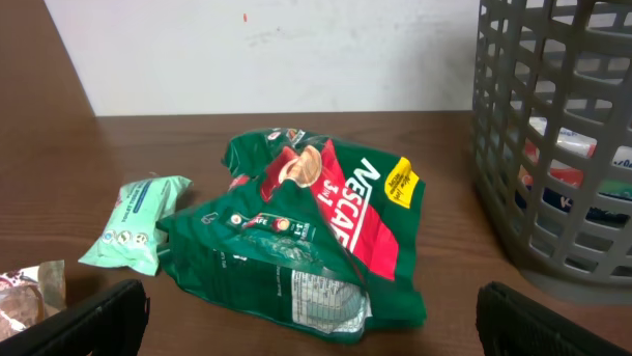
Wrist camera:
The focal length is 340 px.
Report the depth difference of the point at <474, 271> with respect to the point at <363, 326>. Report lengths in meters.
0.060 m
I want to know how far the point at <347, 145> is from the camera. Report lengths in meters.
0.353 m
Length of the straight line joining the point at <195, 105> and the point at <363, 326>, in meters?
0.542 m
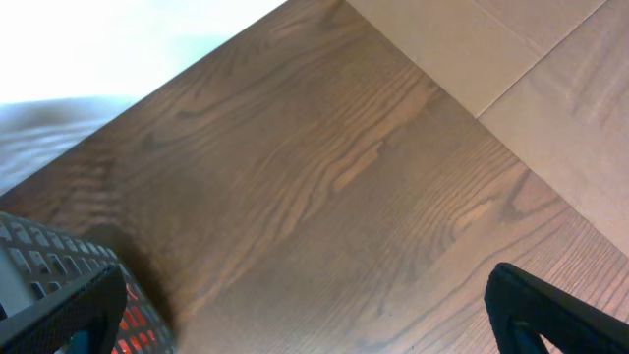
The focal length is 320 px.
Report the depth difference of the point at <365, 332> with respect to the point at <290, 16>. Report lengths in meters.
-0.151 m
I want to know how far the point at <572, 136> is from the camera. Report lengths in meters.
0.429 m
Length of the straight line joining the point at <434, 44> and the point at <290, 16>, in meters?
0.277 m
